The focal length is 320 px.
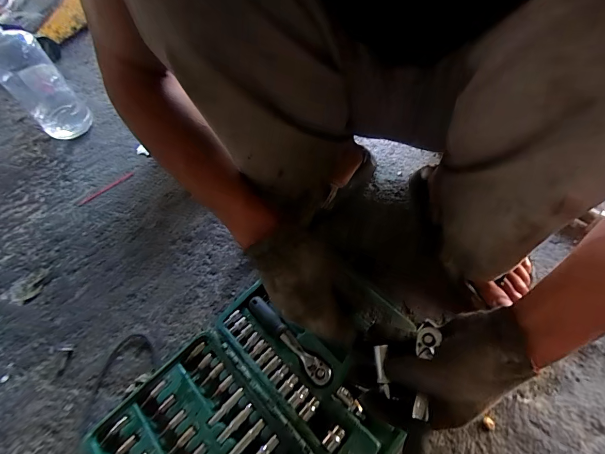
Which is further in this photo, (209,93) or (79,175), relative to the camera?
(79,175)

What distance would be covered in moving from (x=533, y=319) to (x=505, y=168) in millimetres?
133

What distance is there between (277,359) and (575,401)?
1.239ft

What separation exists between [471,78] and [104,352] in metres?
0.589

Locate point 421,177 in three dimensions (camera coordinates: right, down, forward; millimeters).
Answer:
(217, -91, 572)

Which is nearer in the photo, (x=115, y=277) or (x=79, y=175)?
(x=115, y=277)

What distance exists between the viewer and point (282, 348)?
438 mm

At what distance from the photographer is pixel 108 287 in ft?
1.848

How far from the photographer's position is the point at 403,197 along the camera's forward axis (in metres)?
0.582

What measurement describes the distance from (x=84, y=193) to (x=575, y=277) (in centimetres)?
82.6

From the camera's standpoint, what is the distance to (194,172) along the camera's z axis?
0.339 metres

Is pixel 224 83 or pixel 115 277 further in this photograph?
pixel 115 277

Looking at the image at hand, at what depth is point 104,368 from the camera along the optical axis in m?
0.485

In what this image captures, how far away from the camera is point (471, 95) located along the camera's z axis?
237mm

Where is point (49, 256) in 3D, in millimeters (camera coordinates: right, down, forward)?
(-482, 54, 622)

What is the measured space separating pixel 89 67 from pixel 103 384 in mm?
837

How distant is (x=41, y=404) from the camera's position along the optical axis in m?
0.472

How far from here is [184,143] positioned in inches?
13.23

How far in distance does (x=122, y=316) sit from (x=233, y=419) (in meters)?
0.257

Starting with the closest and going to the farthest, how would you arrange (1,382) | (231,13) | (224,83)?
(231,13)
(224,83)
(1,382)

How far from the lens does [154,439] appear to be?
40.8cm

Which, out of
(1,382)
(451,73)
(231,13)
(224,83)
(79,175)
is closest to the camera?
(231,13)

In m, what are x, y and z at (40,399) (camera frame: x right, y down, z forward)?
(-0.374, 0.245, 0.477)
